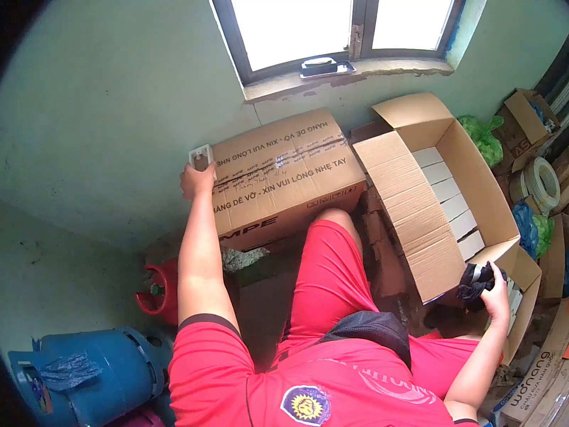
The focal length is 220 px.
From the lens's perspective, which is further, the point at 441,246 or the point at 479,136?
the point at 479,136

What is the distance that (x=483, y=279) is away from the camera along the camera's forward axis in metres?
0.35

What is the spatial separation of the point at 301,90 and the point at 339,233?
1.395 feet

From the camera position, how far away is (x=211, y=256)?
413 mm

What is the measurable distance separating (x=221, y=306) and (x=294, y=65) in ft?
2.22

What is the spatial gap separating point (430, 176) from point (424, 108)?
28.6 cm

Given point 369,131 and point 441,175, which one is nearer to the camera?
point 441,175

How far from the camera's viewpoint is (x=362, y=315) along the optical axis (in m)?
0.44

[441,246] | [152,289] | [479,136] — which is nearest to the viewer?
[441,246]

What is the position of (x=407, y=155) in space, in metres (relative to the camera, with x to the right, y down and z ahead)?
(0.333, -0.162, 0.520)

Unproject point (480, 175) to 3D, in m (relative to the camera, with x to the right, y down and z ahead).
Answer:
(0.662, -0.137, 0.514)

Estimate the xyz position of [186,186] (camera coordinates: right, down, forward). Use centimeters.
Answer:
(-27.3, -7.5, 56.3)

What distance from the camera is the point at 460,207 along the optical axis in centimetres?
64.5

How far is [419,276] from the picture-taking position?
449mm

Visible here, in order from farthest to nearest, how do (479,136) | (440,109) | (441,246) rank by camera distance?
(479,136), (440,109), (441,246)

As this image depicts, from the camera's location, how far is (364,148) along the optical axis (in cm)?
55.4

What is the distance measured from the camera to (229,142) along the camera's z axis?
0.67m

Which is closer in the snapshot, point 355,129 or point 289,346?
point 289,346

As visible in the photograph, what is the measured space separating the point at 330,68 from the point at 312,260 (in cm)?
55.6

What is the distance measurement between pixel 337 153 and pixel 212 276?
1.506 ft

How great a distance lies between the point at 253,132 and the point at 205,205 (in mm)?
307

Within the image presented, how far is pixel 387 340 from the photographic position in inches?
14.09

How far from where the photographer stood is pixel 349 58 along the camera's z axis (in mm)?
566
